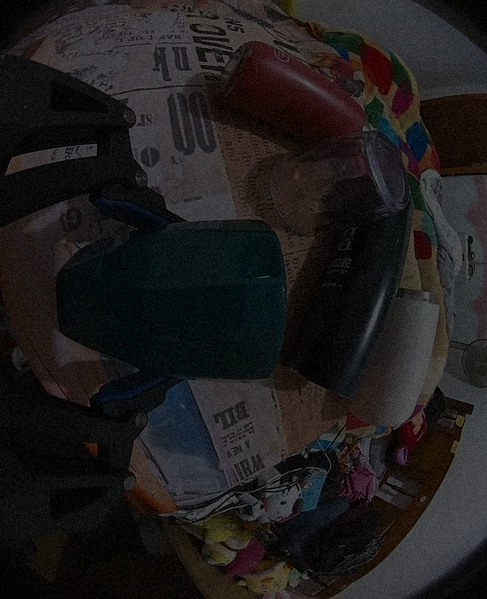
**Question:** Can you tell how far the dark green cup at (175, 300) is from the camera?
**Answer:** 7.4 centimeters.

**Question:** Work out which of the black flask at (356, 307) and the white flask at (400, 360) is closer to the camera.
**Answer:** The black flask.

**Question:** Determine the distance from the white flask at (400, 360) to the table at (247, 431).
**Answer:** 15.0 centimeters.

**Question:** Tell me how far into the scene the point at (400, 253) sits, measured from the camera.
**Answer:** 15.1 centimeters.

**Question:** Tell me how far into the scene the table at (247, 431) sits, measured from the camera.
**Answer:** 17.3 centimeters.

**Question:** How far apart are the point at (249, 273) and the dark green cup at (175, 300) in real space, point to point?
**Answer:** 2.6 centimeters.

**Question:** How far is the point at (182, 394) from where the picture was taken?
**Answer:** 14.3 centimeters.

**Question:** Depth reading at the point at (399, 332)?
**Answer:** 17.1 centimeters.

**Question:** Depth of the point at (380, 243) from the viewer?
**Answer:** 14.7 centimeters.

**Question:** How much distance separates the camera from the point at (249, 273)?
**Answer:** 7.4 centimeters.

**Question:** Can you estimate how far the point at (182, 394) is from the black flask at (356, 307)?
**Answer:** 13.0 centimeters.

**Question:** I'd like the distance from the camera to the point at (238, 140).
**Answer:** 14.0 centimeters.

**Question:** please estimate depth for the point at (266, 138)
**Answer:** 15.0 centimeters.

